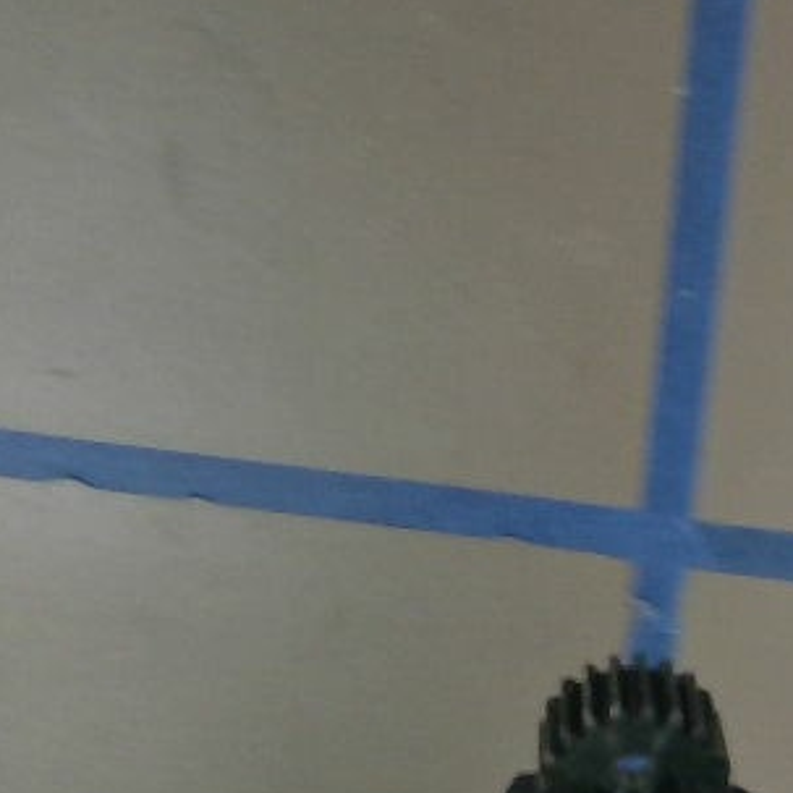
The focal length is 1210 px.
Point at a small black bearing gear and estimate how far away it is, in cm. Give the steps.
Location: (634, 773)
Opposite edges: (540, 760), (726, 760)
Apparent span = 726 - 540 = 186 px
True span ≈ 2.2 cm
Depth = focal length * true span / apparent span = 1210 * 2.2 / 186 = 14.3 cm
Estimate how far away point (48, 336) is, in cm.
22.9
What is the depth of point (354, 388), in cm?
22.6
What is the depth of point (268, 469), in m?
0.233
